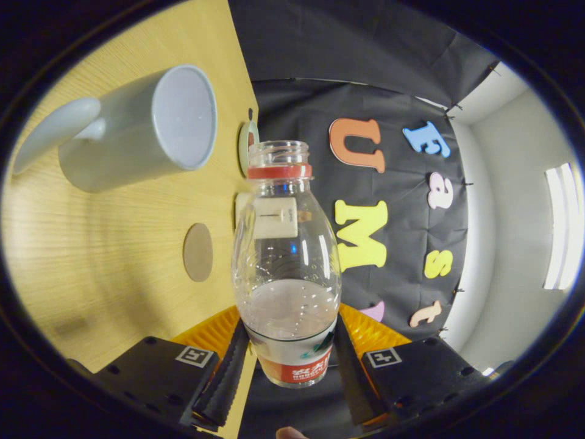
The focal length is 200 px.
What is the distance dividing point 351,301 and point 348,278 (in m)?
0.144

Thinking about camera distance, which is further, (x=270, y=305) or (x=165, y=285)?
(x=165, y=285)

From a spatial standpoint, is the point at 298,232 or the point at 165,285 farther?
the point at 165,285

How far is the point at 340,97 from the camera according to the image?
858mm

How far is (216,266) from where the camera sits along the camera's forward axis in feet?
1.380

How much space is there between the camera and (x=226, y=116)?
0.490 meters

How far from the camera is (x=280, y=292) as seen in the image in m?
0.090

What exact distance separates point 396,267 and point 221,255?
0.860 m

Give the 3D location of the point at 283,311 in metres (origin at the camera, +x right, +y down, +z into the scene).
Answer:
(-0.005, 0.053, 0.090)

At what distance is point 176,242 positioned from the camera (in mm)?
285

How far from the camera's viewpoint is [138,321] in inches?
6.30

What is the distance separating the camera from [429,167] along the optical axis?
95.2cm

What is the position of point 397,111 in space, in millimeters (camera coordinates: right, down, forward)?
(630, -758, 915)

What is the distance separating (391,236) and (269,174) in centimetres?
95.9

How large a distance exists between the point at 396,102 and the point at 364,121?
13.87 inches

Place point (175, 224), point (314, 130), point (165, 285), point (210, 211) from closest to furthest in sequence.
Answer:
point (165, 285) < point (175, 224) < point (210, 211) < point (314, 130)

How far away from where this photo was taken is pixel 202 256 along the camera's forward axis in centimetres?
36.2
